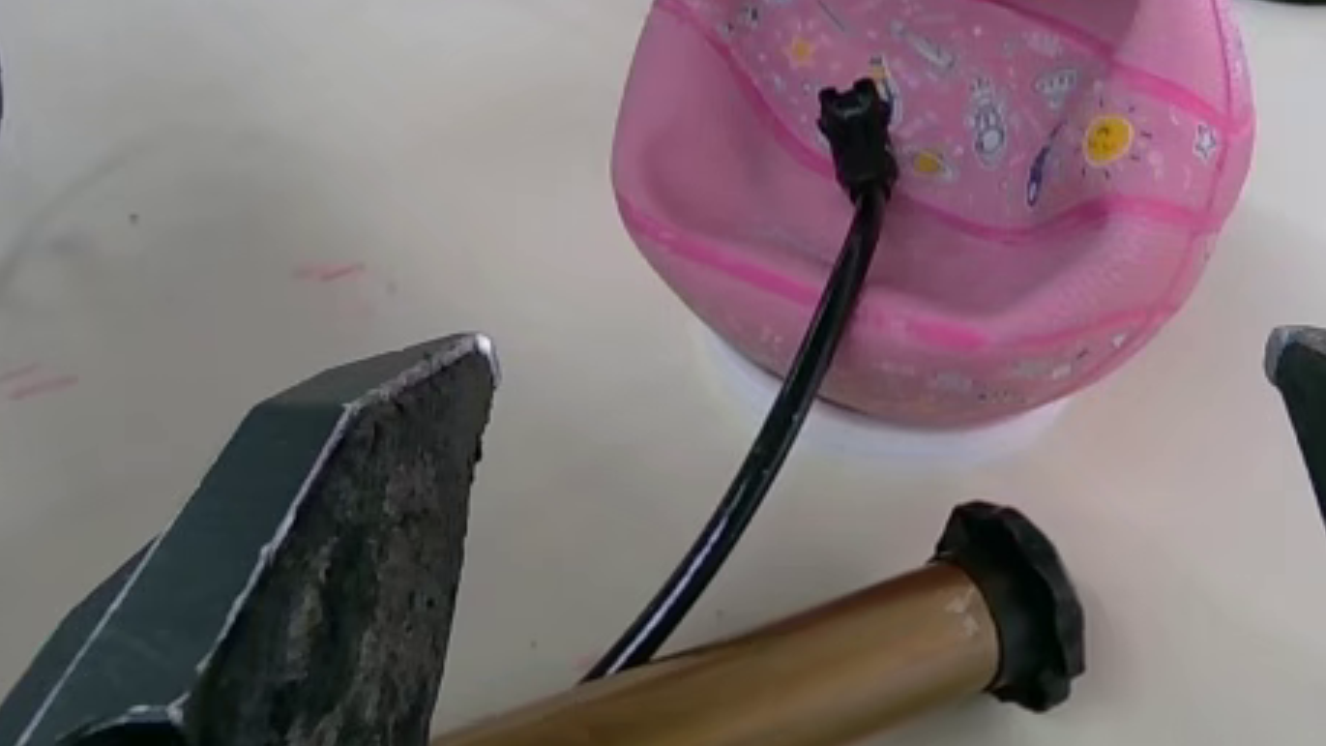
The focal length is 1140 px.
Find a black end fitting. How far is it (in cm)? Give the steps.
Pixel: (1002, 552)
Edges: (976, 503), (1059, 704)
Span in the image = sqrt((1059 - 976)^2 + (704 - 503)^2) = 217 px
Physical span: about 4.5 cm
Distance from the camera = focal length * physical span / span in the image = 1140 * 4.5 / 217 = 23.6 cm
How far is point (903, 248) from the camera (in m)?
0.28
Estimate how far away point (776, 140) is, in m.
0.33
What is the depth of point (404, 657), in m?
0.08
